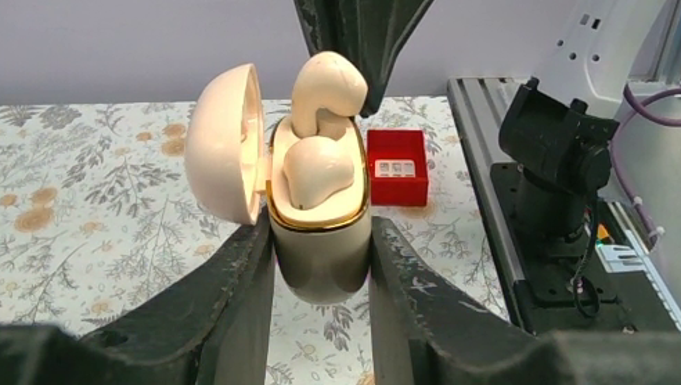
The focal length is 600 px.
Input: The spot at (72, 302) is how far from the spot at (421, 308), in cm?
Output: 51.7
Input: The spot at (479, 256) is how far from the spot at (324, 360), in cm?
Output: 18.3
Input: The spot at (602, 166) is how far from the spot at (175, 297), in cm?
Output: 47.7
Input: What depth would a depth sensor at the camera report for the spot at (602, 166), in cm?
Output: 50.0
